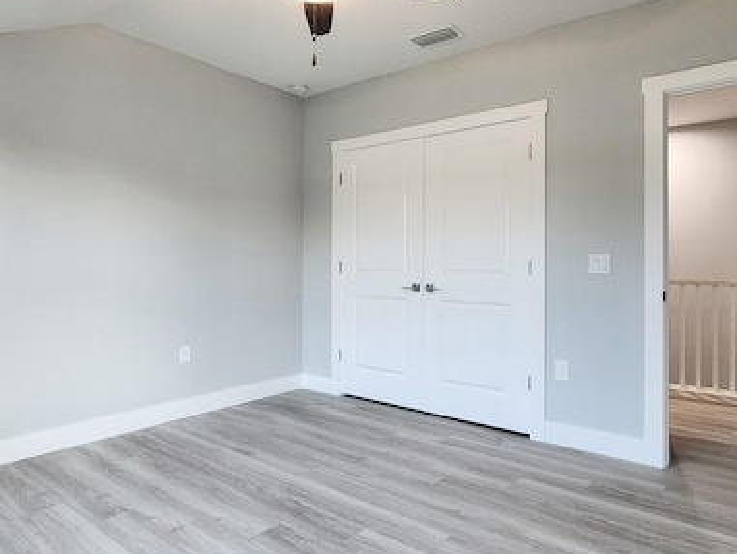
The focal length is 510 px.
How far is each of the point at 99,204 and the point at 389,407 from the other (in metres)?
2.47

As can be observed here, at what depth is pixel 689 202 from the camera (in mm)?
5180

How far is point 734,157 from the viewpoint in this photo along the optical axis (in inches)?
195

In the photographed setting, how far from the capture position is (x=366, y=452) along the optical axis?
9.94 feet

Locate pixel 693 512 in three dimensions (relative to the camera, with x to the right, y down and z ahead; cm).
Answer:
(143, 103, 228)

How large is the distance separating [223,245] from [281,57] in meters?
1.44

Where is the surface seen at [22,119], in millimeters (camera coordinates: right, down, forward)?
(-1960, -899, 2862)

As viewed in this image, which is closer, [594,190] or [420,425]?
[594,190]

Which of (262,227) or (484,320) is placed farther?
(262,227)

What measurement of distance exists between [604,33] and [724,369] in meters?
3.86

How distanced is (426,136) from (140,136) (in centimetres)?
197

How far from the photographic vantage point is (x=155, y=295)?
11.5 ft

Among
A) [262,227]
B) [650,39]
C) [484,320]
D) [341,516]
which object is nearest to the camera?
[341,516]

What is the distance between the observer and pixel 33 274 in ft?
9.65

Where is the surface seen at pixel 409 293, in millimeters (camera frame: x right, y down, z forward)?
(306, 114, 3865)

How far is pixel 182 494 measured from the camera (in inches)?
98.2

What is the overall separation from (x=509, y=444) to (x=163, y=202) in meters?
2.78

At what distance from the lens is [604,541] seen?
80.9 inches

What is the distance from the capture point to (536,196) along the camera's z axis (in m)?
3.16

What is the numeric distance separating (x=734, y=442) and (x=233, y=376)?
3.39 metres

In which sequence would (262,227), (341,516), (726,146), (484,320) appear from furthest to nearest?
1. (726,146)
2. (262,227)
3. (484,320)
4. (341,516)

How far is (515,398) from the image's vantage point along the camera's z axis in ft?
10.9

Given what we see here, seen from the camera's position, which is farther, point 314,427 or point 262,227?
point 262,227
